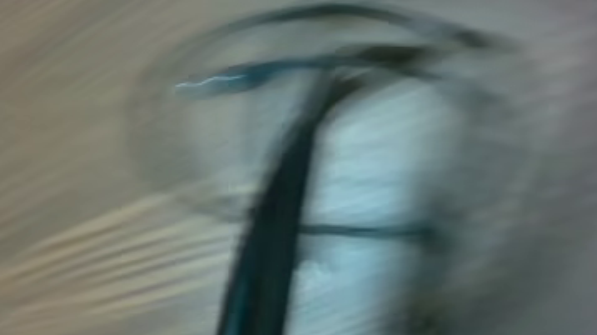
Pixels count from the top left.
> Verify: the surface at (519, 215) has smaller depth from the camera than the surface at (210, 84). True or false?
true
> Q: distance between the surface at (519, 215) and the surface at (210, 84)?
6.1 inches
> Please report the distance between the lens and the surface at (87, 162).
11.4 inches
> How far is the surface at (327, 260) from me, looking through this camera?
10.1 inches
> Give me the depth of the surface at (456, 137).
9.8 inches
